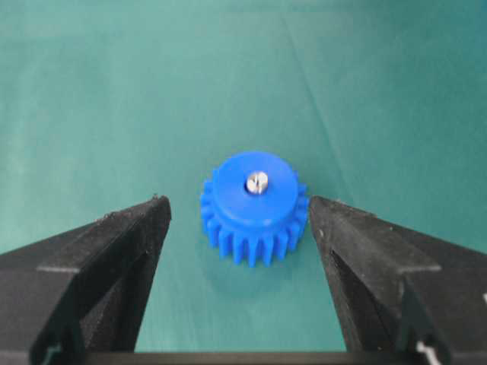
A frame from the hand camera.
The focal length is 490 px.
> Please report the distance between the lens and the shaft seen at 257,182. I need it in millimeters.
275 millimeters.
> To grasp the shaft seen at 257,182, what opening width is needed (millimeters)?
12 millimeters.
